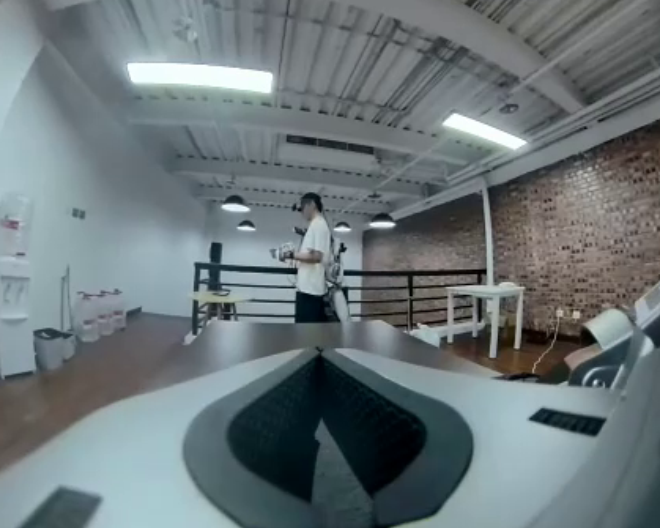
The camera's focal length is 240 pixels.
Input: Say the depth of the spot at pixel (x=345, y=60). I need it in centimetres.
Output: It's roughly 188.9 cm from the lens.
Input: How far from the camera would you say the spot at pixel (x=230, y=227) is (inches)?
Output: 218.3 in or so.
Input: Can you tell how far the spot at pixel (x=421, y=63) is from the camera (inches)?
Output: Depth: 73.2 in.
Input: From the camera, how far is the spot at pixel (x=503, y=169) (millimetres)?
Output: Around 3415 mm.
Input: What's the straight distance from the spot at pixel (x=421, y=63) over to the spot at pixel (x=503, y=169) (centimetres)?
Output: Around 263.0 cm.
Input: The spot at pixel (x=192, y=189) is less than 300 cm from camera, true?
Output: Nope
